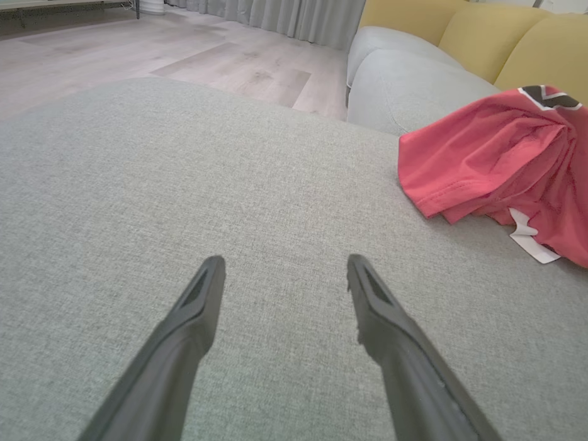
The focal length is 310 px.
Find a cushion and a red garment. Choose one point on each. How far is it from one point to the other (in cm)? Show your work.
Cushion: pixel (412, 89), depth: about 75.9 cm
Red garment: pixel (518, 155), depth: about 22.5 cm
Offset in the image plane: about 34.6 cm
Depth offset = 75.9 - 22.5 = 53.4 cm
Total distance = sqrt(offset in the image plane^2 + depth offset^2) = sqrt(34.6^2 + 53.4^2) = 63.6 cm
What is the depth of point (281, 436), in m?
0.133
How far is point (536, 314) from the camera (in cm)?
19.9
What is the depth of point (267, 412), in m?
0.138
